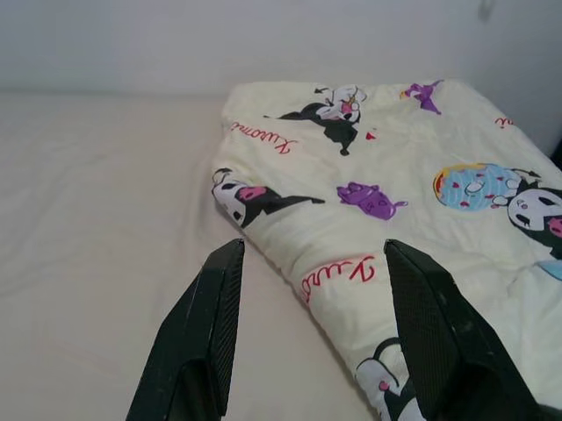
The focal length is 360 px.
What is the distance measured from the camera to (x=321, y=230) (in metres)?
0.446

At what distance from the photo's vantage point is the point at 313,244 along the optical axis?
440 millimetres

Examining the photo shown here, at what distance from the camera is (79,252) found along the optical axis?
0.550m

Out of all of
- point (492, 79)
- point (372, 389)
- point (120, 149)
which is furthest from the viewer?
point (492, 79)

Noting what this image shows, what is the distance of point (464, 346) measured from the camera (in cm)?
6.8

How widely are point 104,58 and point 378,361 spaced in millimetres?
958

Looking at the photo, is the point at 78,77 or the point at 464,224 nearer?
the point at 464,224

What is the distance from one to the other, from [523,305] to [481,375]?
373mm

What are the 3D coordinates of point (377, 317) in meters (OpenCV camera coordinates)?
(0.099, 0.114, 0.365)

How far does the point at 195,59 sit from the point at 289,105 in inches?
11.89

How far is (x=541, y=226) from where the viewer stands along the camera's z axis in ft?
1.736

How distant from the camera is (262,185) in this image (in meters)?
0.570

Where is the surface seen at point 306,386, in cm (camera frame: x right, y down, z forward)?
(3.0, 20.1, 39.8)

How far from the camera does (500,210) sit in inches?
22.12

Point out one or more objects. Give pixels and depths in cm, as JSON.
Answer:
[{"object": "cream quilt", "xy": [413, 202], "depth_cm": 58.6}]

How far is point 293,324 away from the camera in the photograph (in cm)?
45.6

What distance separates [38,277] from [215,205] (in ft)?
0.923
